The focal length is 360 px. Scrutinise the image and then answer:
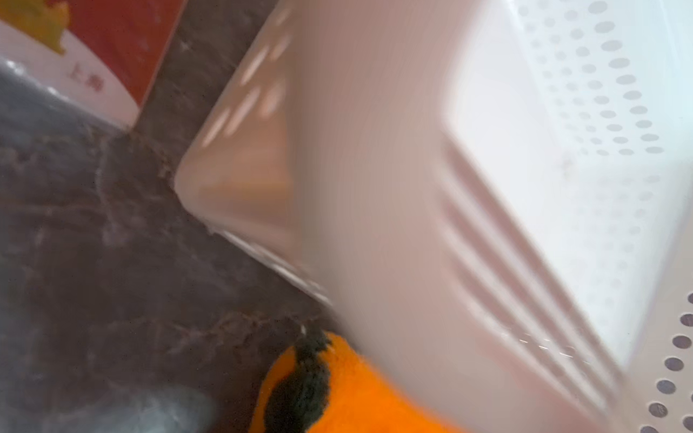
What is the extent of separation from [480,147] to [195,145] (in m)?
0.118

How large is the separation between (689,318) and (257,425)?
0.297m

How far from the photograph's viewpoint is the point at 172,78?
85 mm

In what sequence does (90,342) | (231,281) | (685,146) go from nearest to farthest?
(90,342) < (231,281) < (685,146)

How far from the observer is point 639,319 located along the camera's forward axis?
28.2 cm

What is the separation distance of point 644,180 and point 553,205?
10.7cm

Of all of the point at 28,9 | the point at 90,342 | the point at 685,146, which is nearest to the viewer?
the point at 28,9

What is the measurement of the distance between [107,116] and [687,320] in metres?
0.345

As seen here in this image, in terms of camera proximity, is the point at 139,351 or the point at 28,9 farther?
the point at 139,351

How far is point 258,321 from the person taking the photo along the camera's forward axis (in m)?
0.105

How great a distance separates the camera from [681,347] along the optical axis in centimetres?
26.8

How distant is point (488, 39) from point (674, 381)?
0.793ft

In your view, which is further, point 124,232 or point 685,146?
point 685,146

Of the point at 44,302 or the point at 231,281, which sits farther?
the point at 231,281

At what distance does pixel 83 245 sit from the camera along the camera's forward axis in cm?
7.5

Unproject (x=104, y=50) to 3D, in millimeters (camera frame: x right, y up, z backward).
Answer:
(-46, 30, -64)

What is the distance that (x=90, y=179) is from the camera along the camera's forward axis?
7.5cm

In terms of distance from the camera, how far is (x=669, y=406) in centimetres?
25.6

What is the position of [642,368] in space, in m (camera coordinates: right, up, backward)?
(0.191, -0.095, -0.272)

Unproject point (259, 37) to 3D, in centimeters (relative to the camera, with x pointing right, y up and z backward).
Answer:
(-2.4, 4.5, -9.9)

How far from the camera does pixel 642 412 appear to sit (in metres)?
0.259

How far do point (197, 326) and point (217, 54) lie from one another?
0.068 metres

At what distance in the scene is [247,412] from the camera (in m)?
0.104
